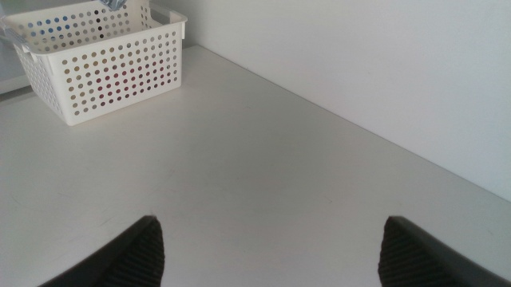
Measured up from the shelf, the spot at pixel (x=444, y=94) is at 12.2 cm.
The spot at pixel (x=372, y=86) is 8.7 cm above the shelf.
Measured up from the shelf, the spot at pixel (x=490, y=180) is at 1.6 cm.
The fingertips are 27.8 cm off the shelf.
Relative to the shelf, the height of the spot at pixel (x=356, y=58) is 12.5 cm.
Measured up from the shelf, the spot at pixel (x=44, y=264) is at 0.0 cm.
